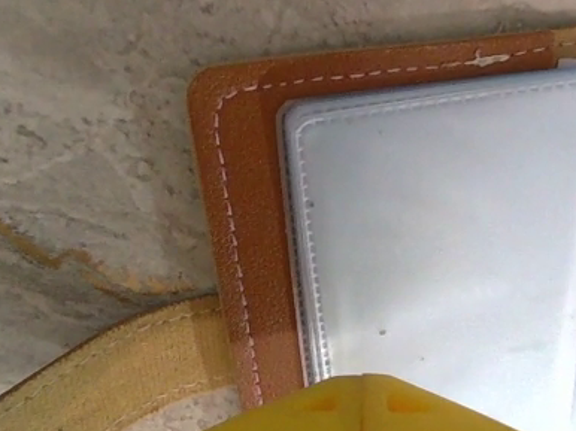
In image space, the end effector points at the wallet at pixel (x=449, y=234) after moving up.
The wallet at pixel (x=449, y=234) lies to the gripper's right.
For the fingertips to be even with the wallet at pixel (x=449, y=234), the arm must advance 18 millimetres.
